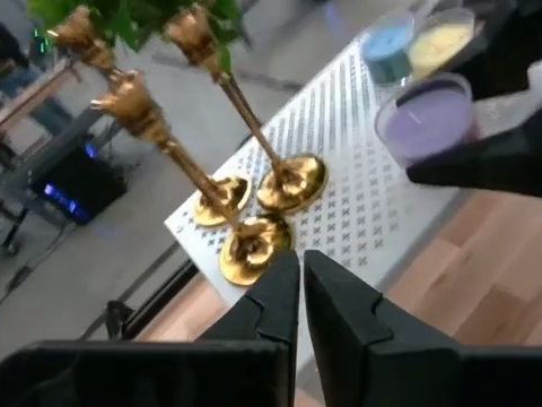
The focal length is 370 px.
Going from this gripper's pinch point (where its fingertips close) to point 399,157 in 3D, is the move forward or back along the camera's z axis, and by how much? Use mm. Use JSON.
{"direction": "forward", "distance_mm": 97}

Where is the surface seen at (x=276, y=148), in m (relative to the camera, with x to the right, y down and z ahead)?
(0.005, -0.055, 0.372)

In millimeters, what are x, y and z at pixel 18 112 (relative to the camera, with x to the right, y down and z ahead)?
(-1774, -639, 2519)

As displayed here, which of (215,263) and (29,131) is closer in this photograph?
(215,263)

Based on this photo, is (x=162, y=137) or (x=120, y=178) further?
(x=120, y=178)

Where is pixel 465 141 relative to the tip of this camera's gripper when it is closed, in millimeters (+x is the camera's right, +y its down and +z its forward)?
(92, -52, 80)

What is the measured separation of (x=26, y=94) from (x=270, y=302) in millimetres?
3084

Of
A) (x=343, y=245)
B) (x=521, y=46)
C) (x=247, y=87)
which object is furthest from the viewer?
(x=247, y=87)

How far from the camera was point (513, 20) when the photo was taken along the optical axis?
197mm

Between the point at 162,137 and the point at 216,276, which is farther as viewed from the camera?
the point at 216,276

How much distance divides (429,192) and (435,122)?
0.065m

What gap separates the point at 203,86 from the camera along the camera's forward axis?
3.219 m

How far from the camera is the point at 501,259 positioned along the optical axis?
35.4 centimetres

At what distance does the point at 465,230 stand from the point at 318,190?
19.5 cm

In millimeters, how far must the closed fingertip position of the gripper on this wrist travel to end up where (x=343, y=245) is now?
155

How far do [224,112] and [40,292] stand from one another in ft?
5.876

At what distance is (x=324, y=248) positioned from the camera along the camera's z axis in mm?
264

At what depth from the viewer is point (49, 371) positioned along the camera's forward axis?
0.034 meters

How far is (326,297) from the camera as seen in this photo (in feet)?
0.248

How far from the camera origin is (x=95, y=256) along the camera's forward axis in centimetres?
237.3

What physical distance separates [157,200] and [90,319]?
0.829 m

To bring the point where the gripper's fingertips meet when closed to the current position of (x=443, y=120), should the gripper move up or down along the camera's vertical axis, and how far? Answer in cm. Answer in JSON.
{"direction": "up", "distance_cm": 6.5}

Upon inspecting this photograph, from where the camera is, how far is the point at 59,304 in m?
2.227

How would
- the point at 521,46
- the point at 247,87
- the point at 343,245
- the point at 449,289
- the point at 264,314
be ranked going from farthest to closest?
the point at 247,87, the point at 449,289, the point at 343,245, the point at 521,46, the point at 264,314

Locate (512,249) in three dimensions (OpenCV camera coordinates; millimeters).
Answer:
(233, 44, 356)

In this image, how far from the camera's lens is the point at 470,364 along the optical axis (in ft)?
0.116

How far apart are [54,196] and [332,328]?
9.856ft
